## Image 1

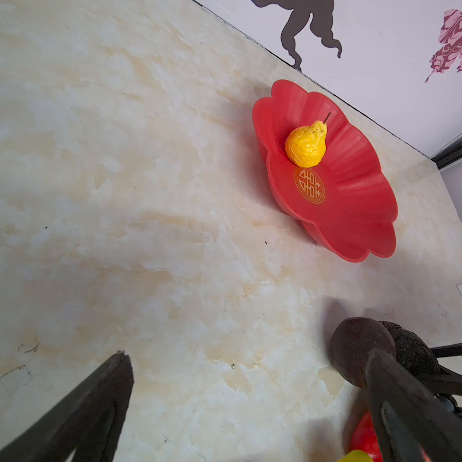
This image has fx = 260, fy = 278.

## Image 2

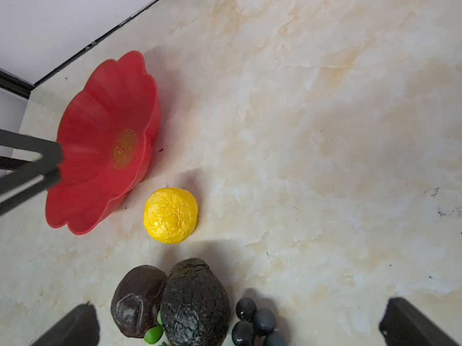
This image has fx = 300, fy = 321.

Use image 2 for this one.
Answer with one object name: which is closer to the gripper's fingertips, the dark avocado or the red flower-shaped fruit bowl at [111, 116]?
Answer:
the dark avocado
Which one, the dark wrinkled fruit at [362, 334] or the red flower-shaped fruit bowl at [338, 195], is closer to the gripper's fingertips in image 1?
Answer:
the dark wrinkled fruit
